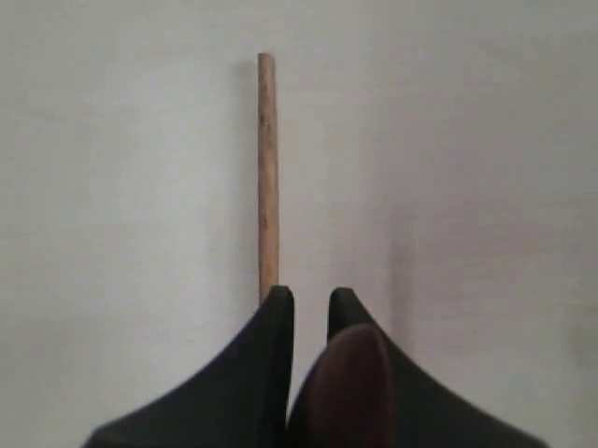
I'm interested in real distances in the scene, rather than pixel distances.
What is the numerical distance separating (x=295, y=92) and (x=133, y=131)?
0.203ft

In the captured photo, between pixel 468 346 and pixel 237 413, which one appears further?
pixel 468 346

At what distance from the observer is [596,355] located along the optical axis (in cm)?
16.7

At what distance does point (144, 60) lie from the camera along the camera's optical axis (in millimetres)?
170

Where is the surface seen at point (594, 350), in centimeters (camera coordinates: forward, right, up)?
(16.7, 10.7, -5.2)

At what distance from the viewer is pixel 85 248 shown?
0.576 ft

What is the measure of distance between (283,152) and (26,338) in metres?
0.122

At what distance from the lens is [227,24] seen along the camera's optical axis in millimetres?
168

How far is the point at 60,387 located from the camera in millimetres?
180

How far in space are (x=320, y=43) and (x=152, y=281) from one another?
10.8 cm

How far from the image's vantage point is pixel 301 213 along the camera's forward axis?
6.69 inches

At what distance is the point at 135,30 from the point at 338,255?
111mm

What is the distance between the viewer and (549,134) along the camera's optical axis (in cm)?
16.4

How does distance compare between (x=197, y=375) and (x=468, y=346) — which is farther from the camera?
(x=468, y=346)

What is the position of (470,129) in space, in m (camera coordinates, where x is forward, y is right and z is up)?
(0.166, 0.062, 0.027)

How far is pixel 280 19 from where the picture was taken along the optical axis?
16.7 centimetres
